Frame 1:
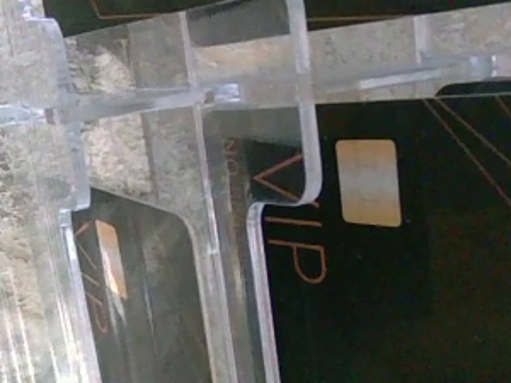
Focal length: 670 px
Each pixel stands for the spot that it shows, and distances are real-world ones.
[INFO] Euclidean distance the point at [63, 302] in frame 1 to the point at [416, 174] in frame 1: 9.3 cm.
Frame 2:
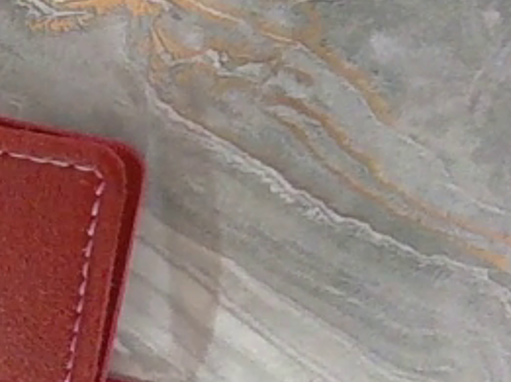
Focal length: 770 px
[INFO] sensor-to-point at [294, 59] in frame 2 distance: 11.9 cm.
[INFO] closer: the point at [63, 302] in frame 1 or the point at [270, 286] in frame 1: The point at [270, 286] in frame 1.
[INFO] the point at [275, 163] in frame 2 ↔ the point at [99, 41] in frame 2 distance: 3.4 cm.
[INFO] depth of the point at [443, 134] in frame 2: 12.0 cm.
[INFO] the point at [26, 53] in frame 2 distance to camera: 12.0 cm.
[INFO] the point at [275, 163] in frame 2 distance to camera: 12.2 cm.
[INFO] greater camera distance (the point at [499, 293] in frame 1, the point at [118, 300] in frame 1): The point at [118, 300] in frame 1.
